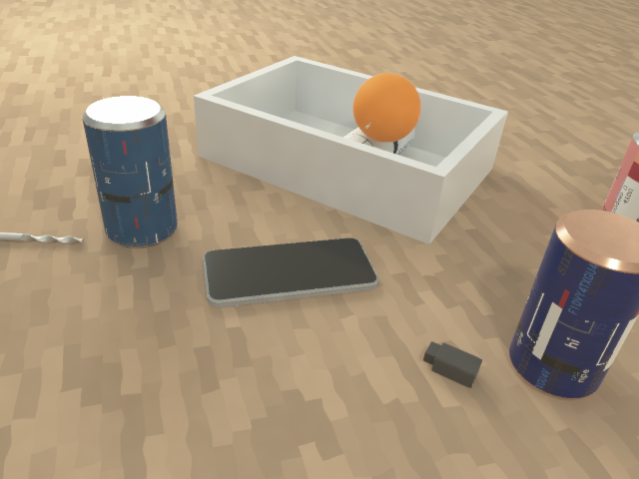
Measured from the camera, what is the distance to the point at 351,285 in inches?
18.16

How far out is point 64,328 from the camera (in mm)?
411

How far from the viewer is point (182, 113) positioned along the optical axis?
0.754m

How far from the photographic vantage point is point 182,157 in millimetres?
648

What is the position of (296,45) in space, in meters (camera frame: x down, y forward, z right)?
(-0.376, 1.053, -0.045)

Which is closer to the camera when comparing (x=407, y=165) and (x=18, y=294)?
(x=18, y=294)

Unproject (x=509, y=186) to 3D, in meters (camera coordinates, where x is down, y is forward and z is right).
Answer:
(-0.063, 0.640, 0.224)

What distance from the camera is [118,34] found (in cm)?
104.0

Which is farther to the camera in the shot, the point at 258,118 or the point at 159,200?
the point at 258,118

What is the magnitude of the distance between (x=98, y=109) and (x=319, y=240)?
22.2 centimetres

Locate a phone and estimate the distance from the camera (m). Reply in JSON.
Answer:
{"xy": [287, 271], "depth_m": 0.470}

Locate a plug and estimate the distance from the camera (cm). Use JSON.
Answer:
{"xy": [453, 363], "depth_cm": 38.5}

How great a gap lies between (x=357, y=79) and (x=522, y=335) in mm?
427

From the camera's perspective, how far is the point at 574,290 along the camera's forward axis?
1.104 feet

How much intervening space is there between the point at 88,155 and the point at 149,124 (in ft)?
0.790

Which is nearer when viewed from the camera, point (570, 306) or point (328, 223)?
point (570, 306)

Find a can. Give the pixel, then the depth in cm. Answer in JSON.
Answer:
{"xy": [579, 304], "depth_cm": 33.8}

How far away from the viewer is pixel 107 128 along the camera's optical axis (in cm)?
42.7

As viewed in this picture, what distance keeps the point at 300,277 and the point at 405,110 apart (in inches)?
8.29

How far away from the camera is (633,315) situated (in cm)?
34.0
